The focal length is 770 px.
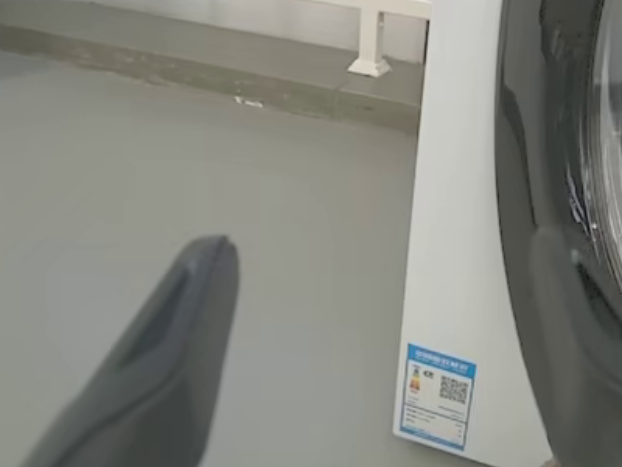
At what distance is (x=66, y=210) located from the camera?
3.815 ft

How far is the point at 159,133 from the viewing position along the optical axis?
139.5cm

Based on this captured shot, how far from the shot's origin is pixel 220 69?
1514mm

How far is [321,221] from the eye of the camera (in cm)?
114.3

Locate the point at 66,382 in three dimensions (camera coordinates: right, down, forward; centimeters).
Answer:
(-25.2, 15.0, 85.9)

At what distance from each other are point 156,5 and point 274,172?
631 mm

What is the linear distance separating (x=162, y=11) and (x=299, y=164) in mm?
620

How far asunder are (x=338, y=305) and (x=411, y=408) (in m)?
0.256

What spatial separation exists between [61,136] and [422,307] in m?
0.926

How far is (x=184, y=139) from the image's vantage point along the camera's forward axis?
4.543ft

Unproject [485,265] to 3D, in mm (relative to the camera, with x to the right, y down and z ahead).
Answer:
(136, 26, 616)

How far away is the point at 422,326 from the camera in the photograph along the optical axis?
677mm

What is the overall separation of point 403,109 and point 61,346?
2.330ft

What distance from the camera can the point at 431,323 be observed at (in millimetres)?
670

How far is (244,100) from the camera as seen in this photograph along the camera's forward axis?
1.530m

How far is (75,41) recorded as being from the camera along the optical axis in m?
1.622

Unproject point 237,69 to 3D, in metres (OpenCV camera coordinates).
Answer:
(-0.150, -0.317, 1.502)
